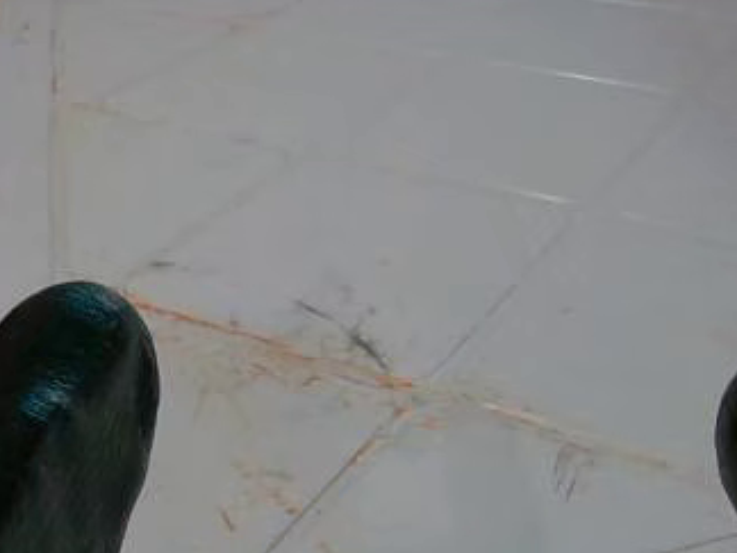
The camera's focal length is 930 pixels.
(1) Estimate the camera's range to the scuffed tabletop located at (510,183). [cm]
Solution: The camera is 33.8 centimetres from the scuffed tabletop located at (510,183).
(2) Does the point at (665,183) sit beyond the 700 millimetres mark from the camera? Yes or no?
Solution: No
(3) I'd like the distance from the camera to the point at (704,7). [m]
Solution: Depth: 0.489 metres.
